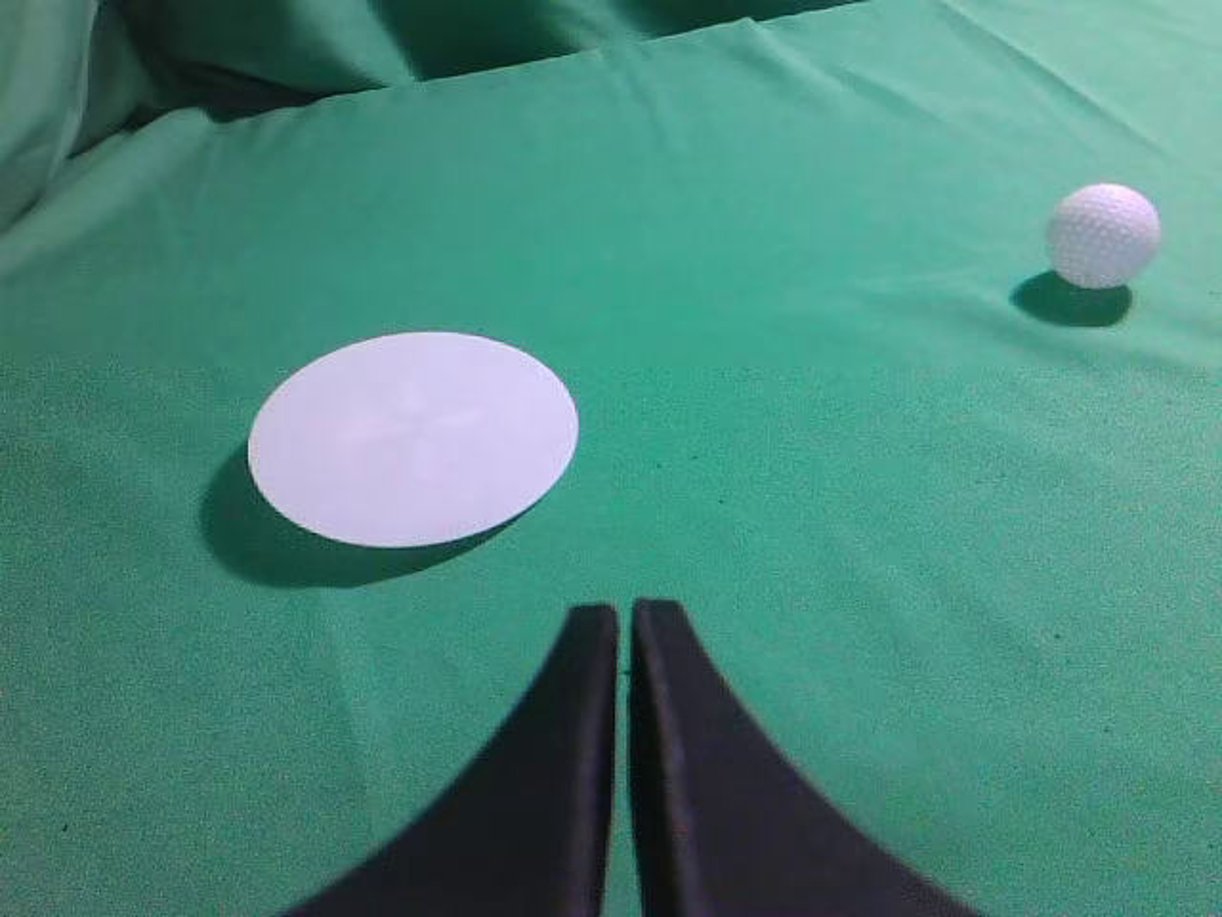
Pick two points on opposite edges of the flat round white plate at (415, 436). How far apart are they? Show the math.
Real size: about 12.0 cm
Edge pixels: (249, 440), (577, 440)
Size in pixels = 577 - 249 = 328 px
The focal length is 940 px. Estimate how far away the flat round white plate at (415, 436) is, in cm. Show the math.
Distance from the camera = focal length * real size / size in pixels = 940 * 12.0 / 328 = 34.4 cm
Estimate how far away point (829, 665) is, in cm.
26.0
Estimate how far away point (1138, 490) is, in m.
0.295
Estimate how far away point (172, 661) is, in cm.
28.9
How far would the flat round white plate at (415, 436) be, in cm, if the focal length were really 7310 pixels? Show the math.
Distance from the camera = focal length * real size / size in pixels = 7310 * 12.0 / 328 = 267.4 cm
